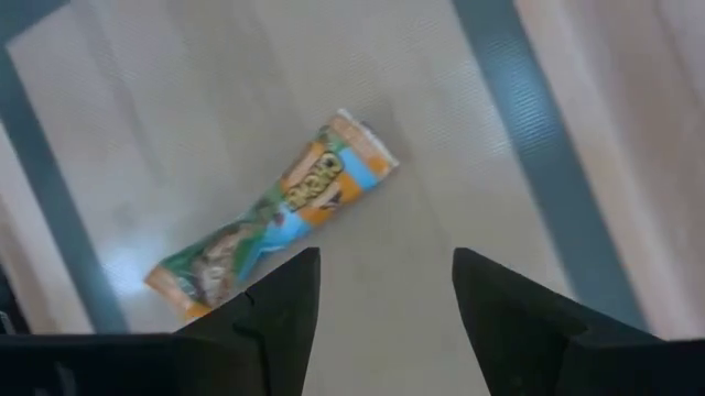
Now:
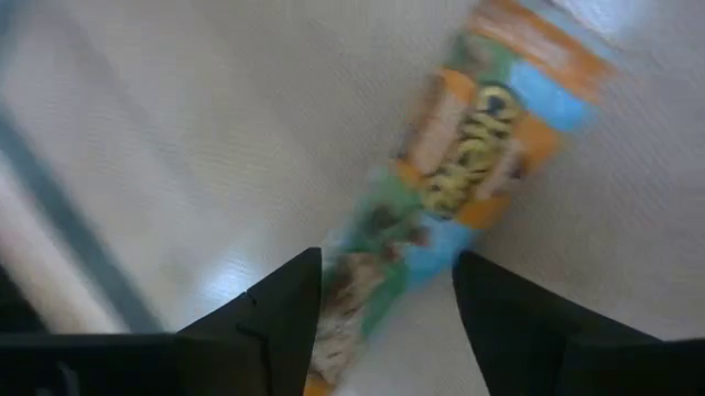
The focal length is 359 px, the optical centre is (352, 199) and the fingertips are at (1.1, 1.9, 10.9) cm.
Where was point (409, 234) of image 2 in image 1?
[273, 216]
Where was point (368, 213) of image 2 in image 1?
[259, 201]
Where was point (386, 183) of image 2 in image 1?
[273, 187]
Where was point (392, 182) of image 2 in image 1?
[276, 187]
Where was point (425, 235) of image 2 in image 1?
[281, 218]
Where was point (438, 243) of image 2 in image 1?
[287, 224]
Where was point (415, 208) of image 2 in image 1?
[279, 201]
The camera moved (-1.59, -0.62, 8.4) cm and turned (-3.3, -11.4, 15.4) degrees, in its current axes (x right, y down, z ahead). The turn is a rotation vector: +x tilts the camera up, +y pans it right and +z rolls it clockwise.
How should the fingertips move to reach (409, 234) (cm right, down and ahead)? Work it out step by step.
Same point in image 1: (273, 216)
Lens distortion: small
Without the rotation = (273, 216) rotated by (3.3, 11.4, -15.4) degrees = (349, 206)
Parallax in x = 349 - 409 = -60 px
Pixels from centre = 349 - 352 = -3 px
Depth = (focal length * move right - pixels from centre * move ahead) / parallax = (359 * (-1.59) - (-3) * 8.4) / (-60) = (-570.81 - (-25.2)) / (-60) = -545.61 / (-60) = 9.1 cm
Right of the camera = (x - centre x) * depth / focal length = (409 - 352) * 9.1 / 359 = 1.4 cm
Down from the camera = (y - centre y) * depth / focal length = (234 - 199) * 9.1 / 359 = 0.9 cm
Offset = (right, down, depth) - fingertips = (1.4, 0.9, 9.1) - (1.1, 1.9, 10.9) = (0.3, -1.0, -1.8) cm
Between the fingers? maybe
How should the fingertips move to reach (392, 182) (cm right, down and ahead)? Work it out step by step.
Same point in image 1: (276, 187)
Lens distortion: small
Without the rotation = (276, 187) rotated by (3.3, 11.4, -15.4) degrees = (344, 178)
Parallax in x = 344 - 392 = -48 px
Pixels from centre = 344 - 352 = -8 px
Depth = (focal length * move right - pixels from centre * move ahead) / parallax = (359 * (-1.59) - (-8) * 8.4) / (-48) = (-570.81 - (-67.2)) / (-48) = -503.61 / (-48) = 10.5 cm
Right of the camera = (x - centre x) * depth / focal length = (392 - 352) * 10.5 / 359 = 1.2 cm
Down from the camera = (y - centre y) * depth / focal length = (182 - 199) * 10.5 / 359 = -0.5 cm
Offset = (right, down, depth) - fingertips = (1.2, -0.5, 10.5) - (1.1, 1.9, 10.9) = (0.1, -2.4, -0.4) cm
Between the fingers? no
